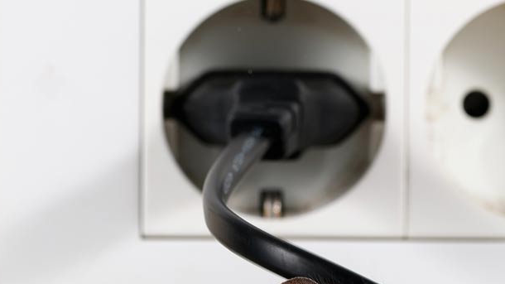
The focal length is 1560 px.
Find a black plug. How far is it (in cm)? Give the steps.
Position in the image: (268, 108)
Edges: (163, 104), (367, 113)
Span in pixels = √((367 - 163)² + (113 - 104)²) = 204 px
True span ≈ 4.0 cm
Distance = focal length · true span / span in pixels = 1560 · 4.0 / 204 = 30.6 cm
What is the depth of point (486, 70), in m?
0.312
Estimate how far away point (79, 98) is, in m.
0.298
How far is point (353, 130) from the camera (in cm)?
30.7
